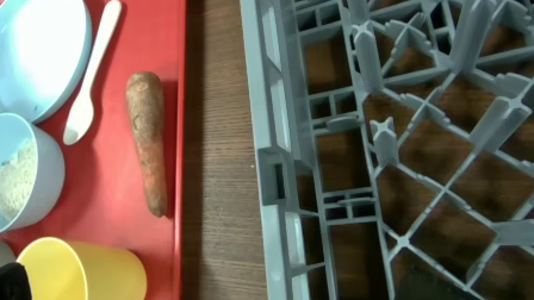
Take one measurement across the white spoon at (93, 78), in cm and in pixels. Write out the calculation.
Real size ≈ 15.3 cm
Opposite edges: (72, 142), (119, 1)
Size in the image = √((119 - 72)² + (142 - 1)²) = 149 px
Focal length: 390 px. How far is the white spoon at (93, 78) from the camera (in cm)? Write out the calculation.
Depth = focal length × real size / size in the image = 390 × 15.3 / 149 = 40.0 cm
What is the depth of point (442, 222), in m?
0.24
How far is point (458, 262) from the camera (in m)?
0.23
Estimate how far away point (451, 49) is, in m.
0.23
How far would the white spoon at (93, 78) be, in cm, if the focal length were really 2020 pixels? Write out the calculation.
Depth = focal length × real size / size in the image = 2020 × 15.3 / 149 = 207.4 cm
